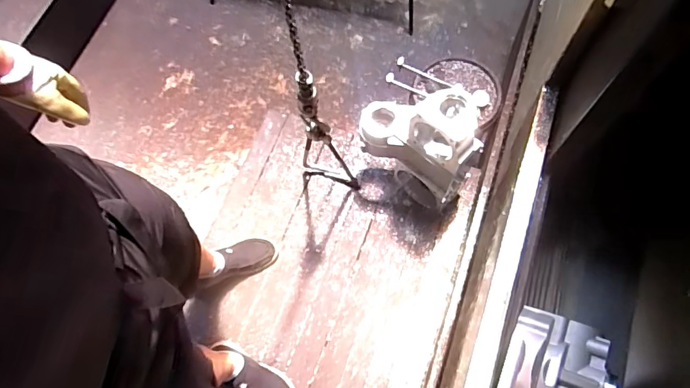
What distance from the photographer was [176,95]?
1916 millimetres

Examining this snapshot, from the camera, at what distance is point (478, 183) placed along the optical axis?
144.3 centimetres

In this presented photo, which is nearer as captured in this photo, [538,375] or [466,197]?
[538,375]

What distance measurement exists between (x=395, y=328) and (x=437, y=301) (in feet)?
0.507

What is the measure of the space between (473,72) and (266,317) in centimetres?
105.2

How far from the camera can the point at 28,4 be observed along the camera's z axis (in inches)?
76.15

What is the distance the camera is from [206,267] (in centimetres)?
126.2

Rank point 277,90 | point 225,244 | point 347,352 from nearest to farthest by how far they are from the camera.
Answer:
point 347,352, point 225,244, point 277,90

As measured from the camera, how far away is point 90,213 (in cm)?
37.4

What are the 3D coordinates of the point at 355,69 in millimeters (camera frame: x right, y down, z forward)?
(49, -530, 1919)

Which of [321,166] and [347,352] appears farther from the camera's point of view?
[321,166]

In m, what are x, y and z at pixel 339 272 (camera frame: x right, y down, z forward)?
(-0.016, 0.244, 1.369)

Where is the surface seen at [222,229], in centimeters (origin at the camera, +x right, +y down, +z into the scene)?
(-39.2, 11.6, 144.9)

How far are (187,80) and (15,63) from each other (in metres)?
1.423

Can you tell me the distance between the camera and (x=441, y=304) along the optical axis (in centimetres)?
133.2

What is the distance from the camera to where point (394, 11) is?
2019mm

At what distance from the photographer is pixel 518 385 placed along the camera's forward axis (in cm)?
72.4

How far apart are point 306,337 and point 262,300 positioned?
0.178 meters

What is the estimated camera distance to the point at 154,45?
1994mm

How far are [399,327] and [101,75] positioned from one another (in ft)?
5.291

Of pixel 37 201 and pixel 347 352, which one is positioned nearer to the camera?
pixel 37 201

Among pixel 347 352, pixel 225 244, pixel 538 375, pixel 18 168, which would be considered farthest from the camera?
pixel 225 244

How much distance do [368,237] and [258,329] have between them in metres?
0.433
